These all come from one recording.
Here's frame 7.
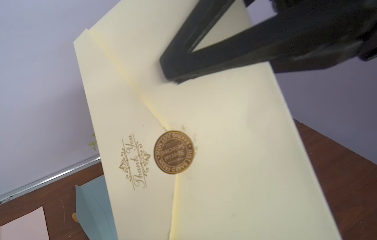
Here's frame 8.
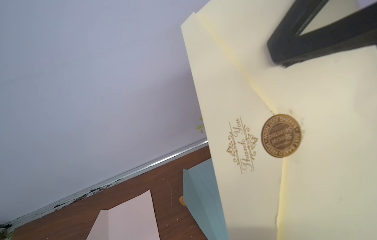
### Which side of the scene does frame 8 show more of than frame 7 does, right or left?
Left.

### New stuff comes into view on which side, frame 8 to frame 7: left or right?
Right.

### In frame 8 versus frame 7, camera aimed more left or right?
Left.

